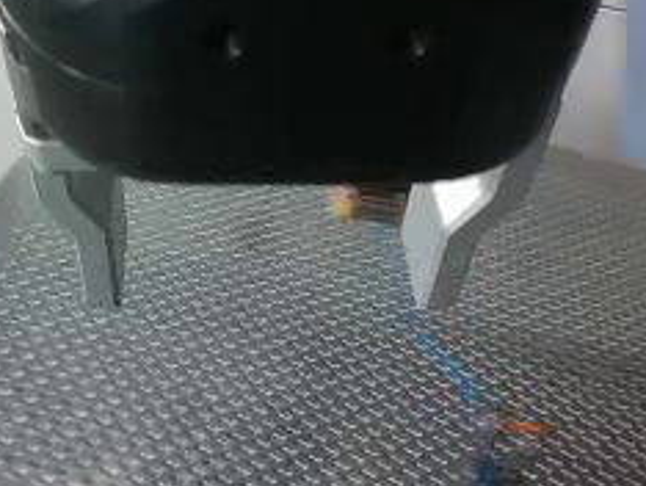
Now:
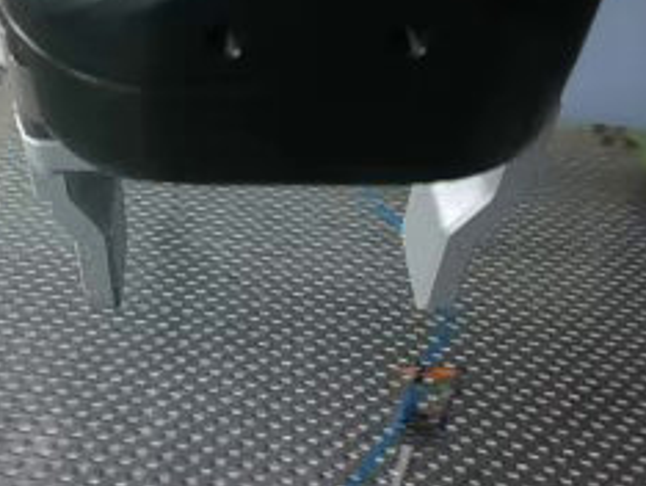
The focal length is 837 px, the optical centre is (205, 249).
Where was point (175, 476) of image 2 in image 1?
[219, 485]
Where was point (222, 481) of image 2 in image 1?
out of view
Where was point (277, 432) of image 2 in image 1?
[333, 457]
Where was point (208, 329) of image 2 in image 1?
[275, 341]
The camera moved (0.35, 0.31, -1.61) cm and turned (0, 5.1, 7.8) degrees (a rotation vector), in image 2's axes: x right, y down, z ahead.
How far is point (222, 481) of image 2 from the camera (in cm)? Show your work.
In image 1: out of view, so can't triangulate
Estimated depth ≈ 61.3 cm
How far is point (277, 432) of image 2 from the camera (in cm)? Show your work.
In image 1: (333, 457)
Lens distortion: small
Corrected for the turn = (333, 457) rotated by (0, -5.1, -7.8) degrees = (284, 441)
Shift in y = 441 - 432 = 9 px, too small to triangulate
Estimated depth ≈ 65.2 cm
